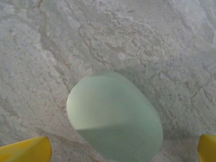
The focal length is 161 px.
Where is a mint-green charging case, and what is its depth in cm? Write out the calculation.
Position in the image: (114, 117)
Edge pixels: (79, 81), (153, 156)
Span in pixels = √((153 - 79)² + (156 - 81)²) = 105 px
Physical span ≈ 5.9 cm
Depth = focal length × physical span / span in pixels = 161 × 5.9 / 105 = 9.0 cm
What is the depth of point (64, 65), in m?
0.106
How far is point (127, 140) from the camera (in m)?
0.090
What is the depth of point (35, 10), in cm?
10.0
